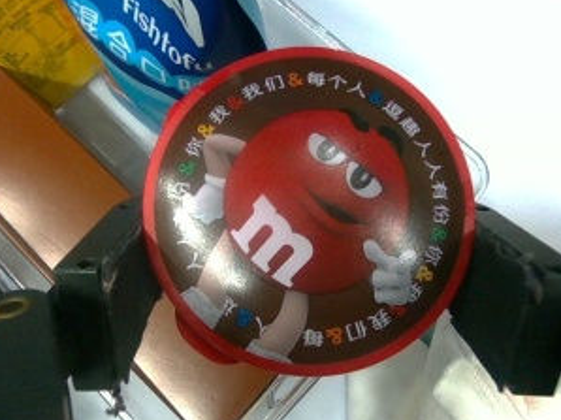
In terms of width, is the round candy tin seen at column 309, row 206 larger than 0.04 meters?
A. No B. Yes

B

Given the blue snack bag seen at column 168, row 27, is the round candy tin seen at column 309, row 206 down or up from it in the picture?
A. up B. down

B

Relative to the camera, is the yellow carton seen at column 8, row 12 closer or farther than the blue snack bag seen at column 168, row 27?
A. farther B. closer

A

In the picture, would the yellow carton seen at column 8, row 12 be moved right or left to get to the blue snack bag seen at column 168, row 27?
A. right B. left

A

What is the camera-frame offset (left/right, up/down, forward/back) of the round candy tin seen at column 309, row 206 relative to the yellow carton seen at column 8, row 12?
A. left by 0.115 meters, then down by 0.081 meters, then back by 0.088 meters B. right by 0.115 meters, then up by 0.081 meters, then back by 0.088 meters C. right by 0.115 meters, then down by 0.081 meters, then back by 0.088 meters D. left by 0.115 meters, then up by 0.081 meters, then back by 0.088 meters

C

